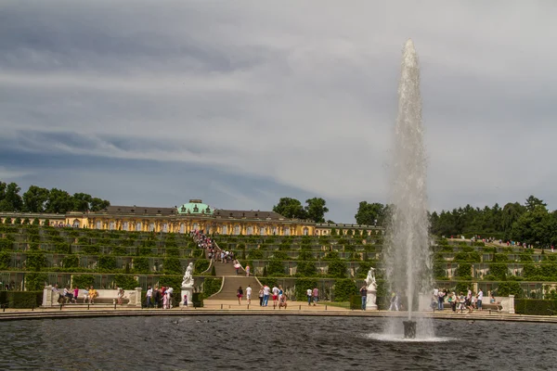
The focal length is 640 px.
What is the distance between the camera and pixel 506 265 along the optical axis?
6162 cm

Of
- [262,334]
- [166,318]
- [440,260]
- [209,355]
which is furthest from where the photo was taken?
[440,260]

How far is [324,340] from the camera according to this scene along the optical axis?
2705 cm

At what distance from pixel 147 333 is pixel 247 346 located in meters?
5.35

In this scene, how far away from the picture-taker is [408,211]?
30.7m

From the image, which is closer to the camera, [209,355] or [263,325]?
[209,355]

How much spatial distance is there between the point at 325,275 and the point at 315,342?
101 ft

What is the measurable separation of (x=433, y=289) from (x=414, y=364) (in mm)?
23205

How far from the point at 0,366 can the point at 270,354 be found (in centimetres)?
906

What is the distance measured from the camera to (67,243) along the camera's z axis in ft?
222

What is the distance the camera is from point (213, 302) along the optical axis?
148ft

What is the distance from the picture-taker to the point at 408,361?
22.5m

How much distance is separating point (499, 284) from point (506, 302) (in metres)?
9.53

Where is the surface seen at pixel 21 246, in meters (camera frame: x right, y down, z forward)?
(-26.33, 6.24, 65.56)

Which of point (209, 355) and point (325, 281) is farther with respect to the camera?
point (325, 281)

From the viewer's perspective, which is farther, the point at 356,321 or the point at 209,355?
the point at 356,321

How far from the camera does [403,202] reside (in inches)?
1219

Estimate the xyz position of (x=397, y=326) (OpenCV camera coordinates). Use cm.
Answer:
(602, 714, 3225)

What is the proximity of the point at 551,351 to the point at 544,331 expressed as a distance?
7.11 meters

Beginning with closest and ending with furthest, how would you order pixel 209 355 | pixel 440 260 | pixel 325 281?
pixel 209 355 → pixel 325 281 → pixel 440 260

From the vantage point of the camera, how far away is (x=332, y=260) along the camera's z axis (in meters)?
63.0

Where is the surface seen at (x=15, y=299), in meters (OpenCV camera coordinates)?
(-14.50, 6.27, 35.22)

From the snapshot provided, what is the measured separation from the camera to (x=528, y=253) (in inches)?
3056
